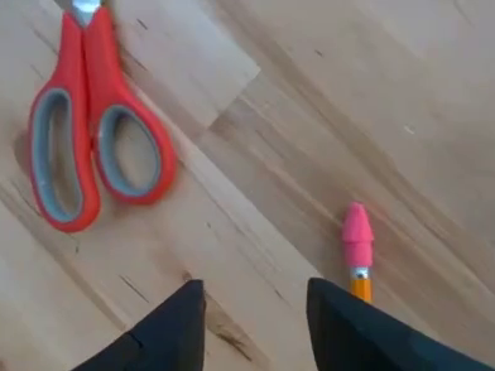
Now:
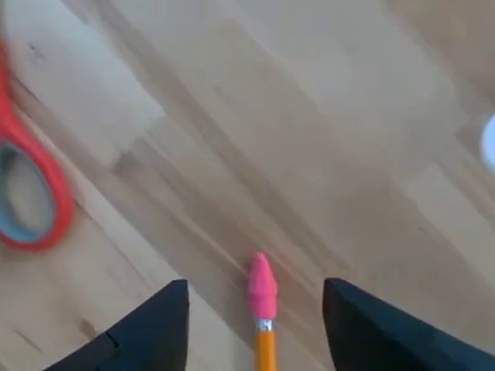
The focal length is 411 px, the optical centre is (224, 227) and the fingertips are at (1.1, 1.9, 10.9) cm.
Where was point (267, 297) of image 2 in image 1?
[363, 245]
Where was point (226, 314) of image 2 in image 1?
[320, 264]
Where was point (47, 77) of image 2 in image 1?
[151, 46]
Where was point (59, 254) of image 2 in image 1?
[165, 206]
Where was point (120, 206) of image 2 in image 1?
[219, 162]
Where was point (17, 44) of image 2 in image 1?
[126, 21]
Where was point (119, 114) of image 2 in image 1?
[217, 77]
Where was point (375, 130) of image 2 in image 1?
[476, 77]
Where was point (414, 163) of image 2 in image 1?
out of view
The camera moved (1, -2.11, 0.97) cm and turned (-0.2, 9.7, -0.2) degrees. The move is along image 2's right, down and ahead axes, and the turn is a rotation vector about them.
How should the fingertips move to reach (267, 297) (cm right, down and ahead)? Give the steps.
In image 1: (363, 245)
Lens distortion: small
Without the rotation = (363, 245) rotated by (0.2, -9.7, 0.2) degrees = (289, 243)
Parallax in y = 243 - 297 = -54 px
Pixels from centre = 243 - 227 = 16 px
Depth = (focal length * move down - pixels from centre * move ahead) / parallax = (411 * (-2.11) - 16 * 0.97) / (-54) = (-867.21 - 15.52) / (-54) = -882.73 / (-54) = 16.3 cm
Right of the camera = (x - centre x) * depth / focal length = (267 - 224) * 16.3 / 411 = 1.7 cm
Down from the camera = (y - centre y) * depth / focal length = (297 - 227) * 16.3 / 411 = 2.8 cm
From the fingertips = (right, down, depth) - fingertips = (1.7, 2.8, 16.3) - (1.1, 1.9, 10.9) = (0.6, 0.9, 5.4) cm
Would the fingertips close on that exact spot? no
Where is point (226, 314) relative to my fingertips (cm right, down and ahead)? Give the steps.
In image 1: (320, 264)
Lens distortion: small
Without the rotation = (320, 264) rotated by (0.2, -9.7, 0.2) degrees = (249, 262)
Parallax in y = 262 - 314 = -52 px
Pixels from centre = 262 - 227 = 35 px
Depth = (focal length * move down - pixels from centre * move ahead) / parallax = (411 * (-2.11) - 35 * 0.97) / (-52) = (-867.21 - 33.95) / (-52) = -901.16 / (-52) = 17.3 cm
Right of the camera = (x - centre x) * depth / focal length = (226 - 224) * 17.3 / 411 = 0.1 cm
Down from the camera = (y - centre y) * depth / focal length = (314 - 227) * 17.3 / 411 = 3.7 cm
From the fingertips = (right, down, depth) - fingertips = (0.1, 3.7, 17.3) - (1.1, 1.9, 10.9) = (-1.0, 1.8, 6.4) cm
Would the fingertips close on that exact spot? no
